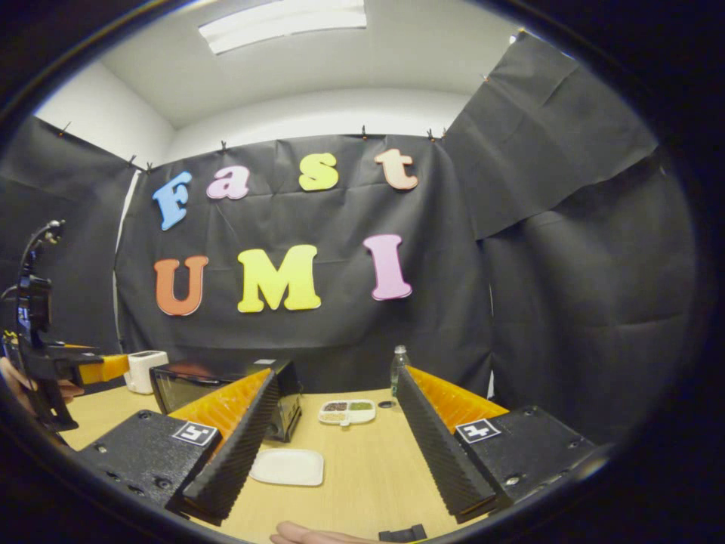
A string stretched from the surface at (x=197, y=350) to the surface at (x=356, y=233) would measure 93.5 centimeters.
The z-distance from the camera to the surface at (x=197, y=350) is 83.7 centimeters.
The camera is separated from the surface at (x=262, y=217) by 102.9 centimeters.
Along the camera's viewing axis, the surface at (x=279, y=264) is 99.3 centimeters out.
